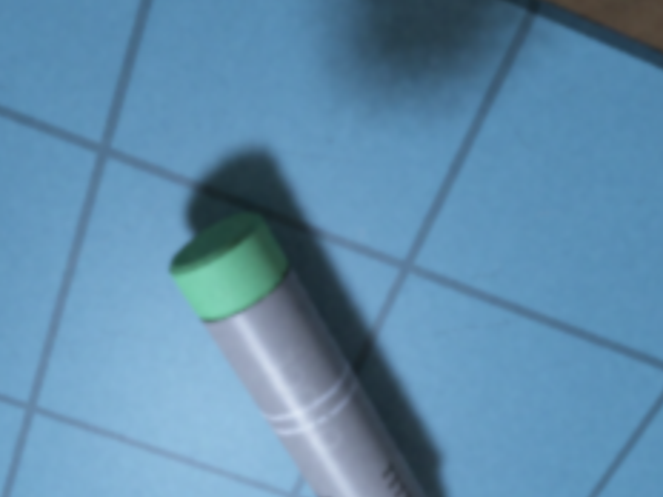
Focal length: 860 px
(1) What's the distance from my viewpoint to the marker @ (315, 407)?
Solution: 150 mm
(2) Seen from the camera, which is farther off, the surface at (512, 27) or the surface at (381, 364)?
Solution: the surface at (381, 364)
(3) Which is closer to the camera if you compare the surface at (204, 304) and the surface at (650, 404)?
Solution: the surface at (204, 304)
(4) What's the z-distance of the surface at (304, 152) from the camera?
Solution: 152 mm
